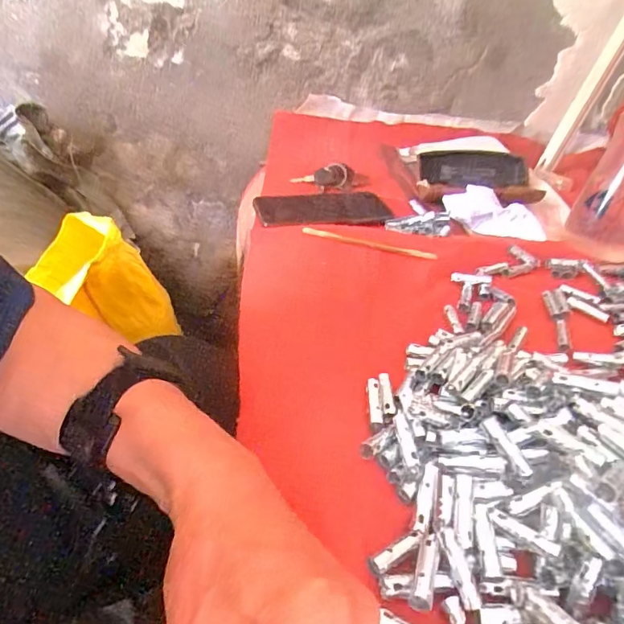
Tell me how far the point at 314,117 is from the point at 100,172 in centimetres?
36.3

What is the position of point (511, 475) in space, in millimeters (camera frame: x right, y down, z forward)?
(125, 102, 286)

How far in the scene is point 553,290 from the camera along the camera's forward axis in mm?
480

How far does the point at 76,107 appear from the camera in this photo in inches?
27.56

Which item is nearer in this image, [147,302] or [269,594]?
[269,594]

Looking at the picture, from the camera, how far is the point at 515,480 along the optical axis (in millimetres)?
285

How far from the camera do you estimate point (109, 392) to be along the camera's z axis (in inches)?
10.02

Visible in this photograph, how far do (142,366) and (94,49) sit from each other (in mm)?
600

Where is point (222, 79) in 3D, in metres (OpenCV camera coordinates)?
(-0.136, -0.354, 0.696)

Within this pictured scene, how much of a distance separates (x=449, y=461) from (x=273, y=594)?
0.559 ft

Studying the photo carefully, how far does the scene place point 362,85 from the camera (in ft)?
2.34

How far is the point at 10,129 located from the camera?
2.093 ft

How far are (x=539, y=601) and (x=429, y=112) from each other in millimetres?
724

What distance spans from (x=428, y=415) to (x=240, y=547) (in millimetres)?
174

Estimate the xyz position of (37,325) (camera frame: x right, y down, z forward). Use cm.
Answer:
(-17.5, 0.8, 29.1)

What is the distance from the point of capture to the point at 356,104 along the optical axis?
74.0 centimetres

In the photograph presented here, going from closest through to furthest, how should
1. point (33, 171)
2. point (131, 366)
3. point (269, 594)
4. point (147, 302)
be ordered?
point (269, 594) < point (131, 366) < point (147, 302) < point (33, 171)

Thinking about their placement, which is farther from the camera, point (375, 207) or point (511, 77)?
point (511, 77)

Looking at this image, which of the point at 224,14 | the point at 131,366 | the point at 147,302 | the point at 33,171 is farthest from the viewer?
the point at 33,171

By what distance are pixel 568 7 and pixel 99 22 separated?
0.70 meters

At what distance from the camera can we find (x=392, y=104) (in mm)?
736

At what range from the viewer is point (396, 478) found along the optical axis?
0.29m

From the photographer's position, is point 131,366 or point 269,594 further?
point 131,366
